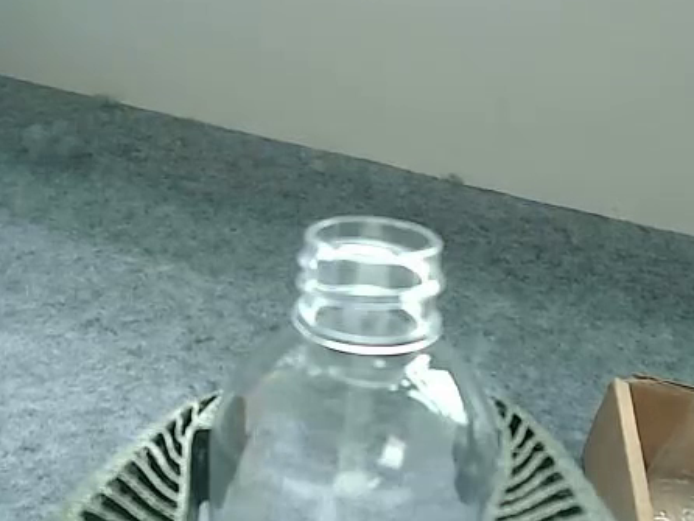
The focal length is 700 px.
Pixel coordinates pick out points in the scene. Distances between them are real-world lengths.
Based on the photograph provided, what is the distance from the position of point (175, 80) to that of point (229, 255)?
0.175 meters

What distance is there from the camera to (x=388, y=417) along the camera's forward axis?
109 mm

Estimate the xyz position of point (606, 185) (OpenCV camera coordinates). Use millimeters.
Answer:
(165, -47, 453)

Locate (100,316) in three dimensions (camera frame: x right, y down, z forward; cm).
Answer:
(-11.1, 2.5, 31.3)

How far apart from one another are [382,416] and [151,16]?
41.8cm

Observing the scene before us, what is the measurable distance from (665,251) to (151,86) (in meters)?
0.353

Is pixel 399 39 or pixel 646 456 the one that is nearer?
pixel 646 456

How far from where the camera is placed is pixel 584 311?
37.1 cm

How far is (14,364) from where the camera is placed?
0.927 ft

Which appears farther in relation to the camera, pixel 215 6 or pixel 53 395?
pixel 215 6

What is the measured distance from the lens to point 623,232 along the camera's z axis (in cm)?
44.6

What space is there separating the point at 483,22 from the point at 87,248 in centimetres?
25.8

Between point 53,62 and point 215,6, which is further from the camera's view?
point 53,62

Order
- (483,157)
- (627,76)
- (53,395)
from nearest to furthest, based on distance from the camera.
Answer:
(53,395) → (627,76) → (483,157)

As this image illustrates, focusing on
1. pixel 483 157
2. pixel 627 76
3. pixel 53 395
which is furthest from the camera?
pixel 483 157

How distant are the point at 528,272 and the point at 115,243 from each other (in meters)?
0.223

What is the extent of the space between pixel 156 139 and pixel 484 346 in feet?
0.842

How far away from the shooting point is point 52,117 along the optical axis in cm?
46.3

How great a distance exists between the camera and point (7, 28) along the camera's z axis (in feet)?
1.601

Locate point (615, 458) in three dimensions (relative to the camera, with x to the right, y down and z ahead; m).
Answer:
(0.094, 0.070, 0.249)

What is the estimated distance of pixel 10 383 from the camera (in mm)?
274

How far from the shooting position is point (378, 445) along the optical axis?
108 millimetres

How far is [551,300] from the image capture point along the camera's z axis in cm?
37.5
